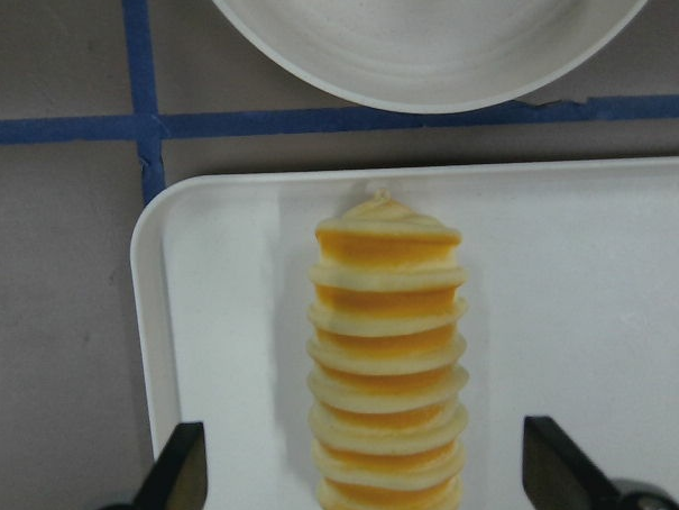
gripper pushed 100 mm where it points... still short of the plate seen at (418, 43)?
no

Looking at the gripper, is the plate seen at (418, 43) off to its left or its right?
Right, I think.

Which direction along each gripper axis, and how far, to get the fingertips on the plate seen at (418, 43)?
Move the gripper 26 mm right, 134 mm up and 60 mm forward.

